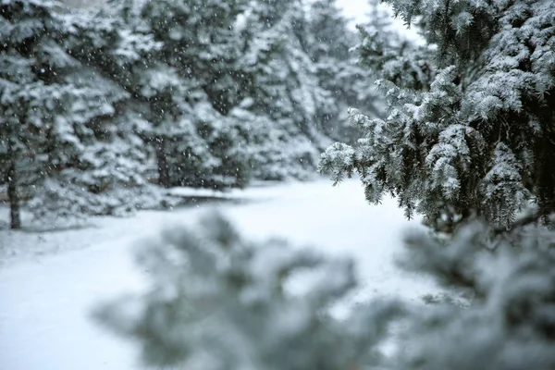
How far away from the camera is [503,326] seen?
82cm

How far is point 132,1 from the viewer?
503 inches

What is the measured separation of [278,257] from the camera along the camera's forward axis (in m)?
0.89

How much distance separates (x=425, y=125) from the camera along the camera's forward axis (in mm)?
3104

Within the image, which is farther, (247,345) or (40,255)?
(40,255)

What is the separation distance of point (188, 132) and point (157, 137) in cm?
121

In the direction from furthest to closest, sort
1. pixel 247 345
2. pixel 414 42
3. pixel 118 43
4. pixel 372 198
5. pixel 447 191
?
1. pixel 118 43
2. pixel 414 42
3. pixel 372 198
4. pixel 447 191
5. pixel 247 345

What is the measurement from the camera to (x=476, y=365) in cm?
72

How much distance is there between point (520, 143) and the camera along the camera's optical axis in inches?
127

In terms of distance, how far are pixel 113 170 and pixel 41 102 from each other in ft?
8.67

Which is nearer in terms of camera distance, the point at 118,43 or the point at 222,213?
the point at 222,213

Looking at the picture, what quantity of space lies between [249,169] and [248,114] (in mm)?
1991

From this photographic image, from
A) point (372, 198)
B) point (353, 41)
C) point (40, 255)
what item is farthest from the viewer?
point (353, 41)

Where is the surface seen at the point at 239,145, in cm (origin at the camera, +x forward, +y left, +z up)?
(1341, 134, 137)

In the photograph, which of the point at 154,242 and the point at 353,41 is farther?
the point at 353,41

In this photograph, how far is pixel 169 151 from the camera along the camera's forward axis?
1339cm

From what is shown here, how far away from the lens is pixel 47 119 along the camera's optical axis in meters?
8.79

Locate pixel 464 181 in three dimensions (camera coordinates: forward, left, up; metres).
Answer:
(3.30, -1.61, 0.03)

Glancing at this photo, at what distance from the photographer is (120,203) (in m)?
10.9

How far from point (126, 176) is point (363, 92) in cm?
1996

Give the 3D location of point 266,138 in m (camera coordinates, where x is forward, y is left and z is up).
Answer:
(15.67, 0.43, 1.91)

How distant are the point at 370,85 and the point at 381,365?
89.9ft

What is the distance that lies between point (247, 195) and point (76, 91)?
902cm
